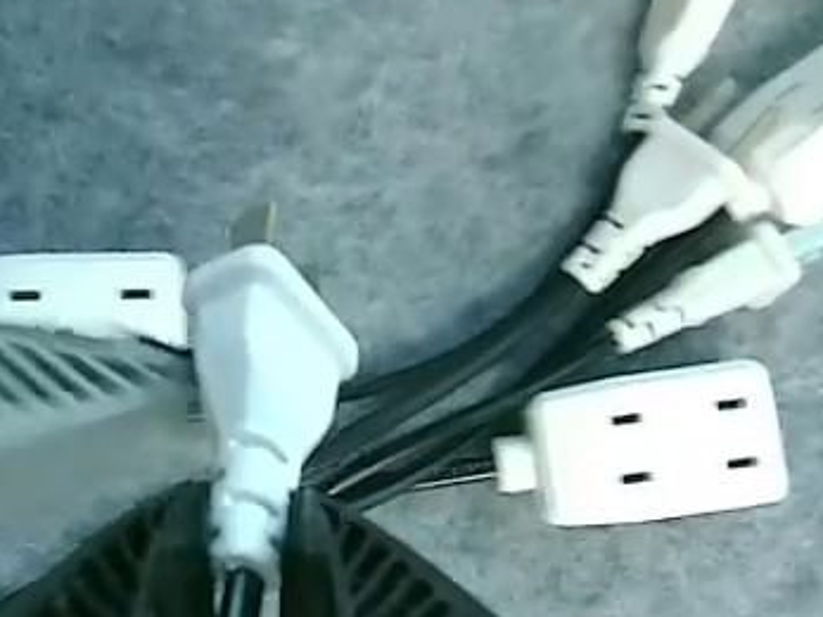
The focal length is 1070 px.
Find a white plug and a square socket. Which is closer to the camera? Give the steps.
White plug: at (262, 359), depth ~ 13.6 cm
Square socket: at (658, 442), depth ~ 21.9 cm
Depths: 13.6 < 21.9
Closer to the camera: white plug
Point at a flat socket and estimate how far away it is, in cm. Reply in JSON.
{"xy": [60, 293], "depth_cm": 21.9}
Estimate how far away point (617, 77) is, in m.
0.251
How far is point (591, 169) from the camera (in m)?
0.248
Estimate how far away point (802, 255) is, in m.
0.243
